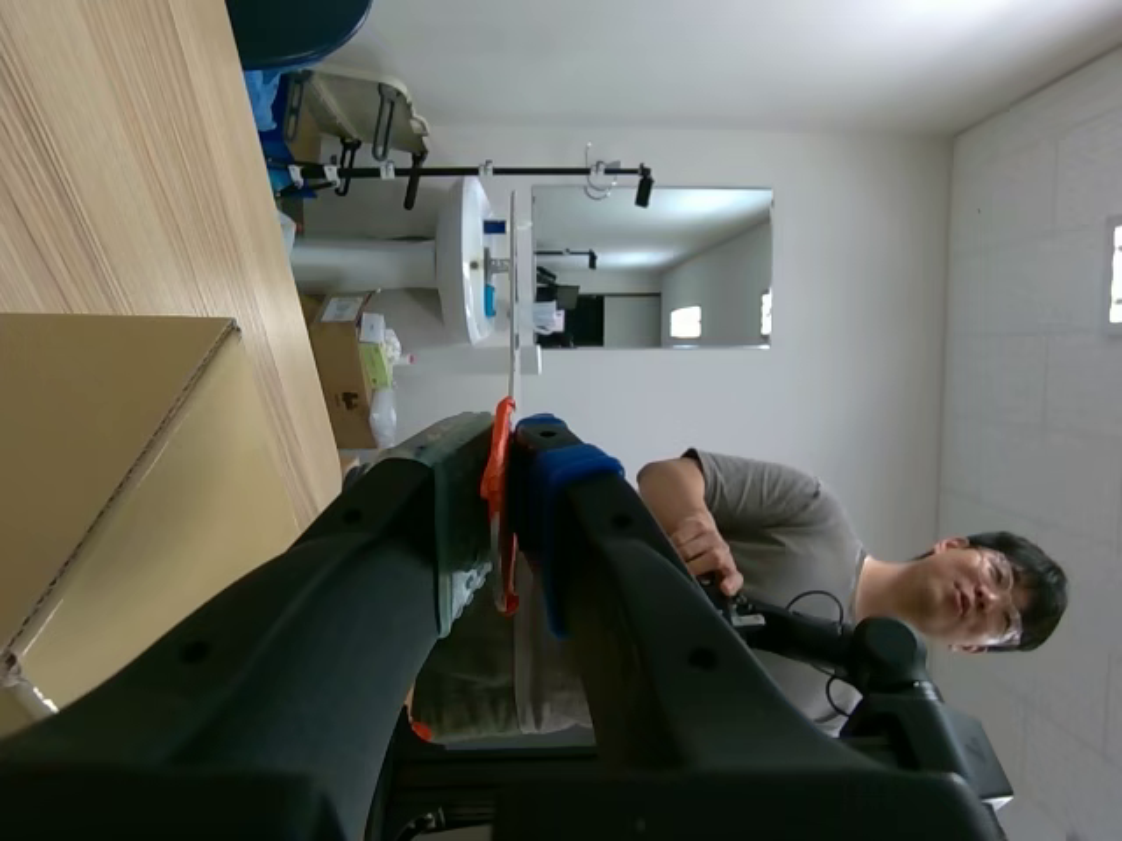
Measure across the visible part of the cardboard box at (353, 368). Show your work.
True size ≈ 49.8 cm
Edge pixels: (336, 296), (373, 448)
Size in pixels = √((373 − 336)² + (448 − 296)²) = 156 px
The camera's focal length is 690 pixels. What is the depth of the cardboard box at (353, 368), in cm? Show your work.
Depth = focal length × true size / size in pixels = 690 × 49.8 / 156 = 220.3 cm
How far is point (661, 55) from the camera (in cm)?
180.0
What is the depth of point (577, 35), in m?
1.708
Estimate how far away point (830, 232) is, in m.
2.365
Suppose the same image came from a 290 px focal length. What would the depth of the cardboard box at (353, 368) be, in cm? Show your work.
Depth = focal length × true size / size in pixels = 290 × 49.8 / 156 = 92.6 cm
